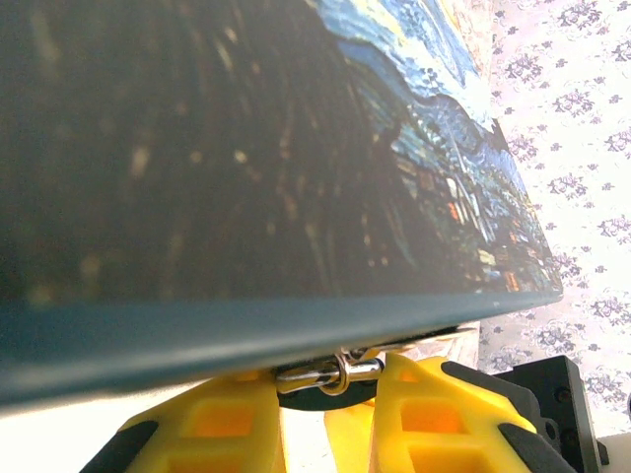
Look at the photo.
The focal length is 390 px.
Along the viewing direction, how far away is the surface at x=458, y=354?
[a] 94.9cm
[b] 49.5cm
[b]
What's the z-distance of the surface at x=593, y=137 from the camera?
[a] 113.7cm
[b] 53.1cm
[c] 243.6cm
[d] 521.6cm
[b]
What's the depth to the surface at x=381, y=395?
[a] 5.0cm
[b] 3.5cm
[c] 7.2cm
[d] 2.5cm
[c]
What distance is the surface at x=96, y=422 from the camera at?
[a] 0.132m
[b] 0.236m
[a]
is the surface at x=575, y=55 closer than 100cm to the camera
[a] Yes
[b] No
[a]
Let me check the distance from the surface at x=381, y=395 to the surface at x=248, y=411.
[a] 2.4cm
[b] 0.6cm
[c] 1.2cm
[a]
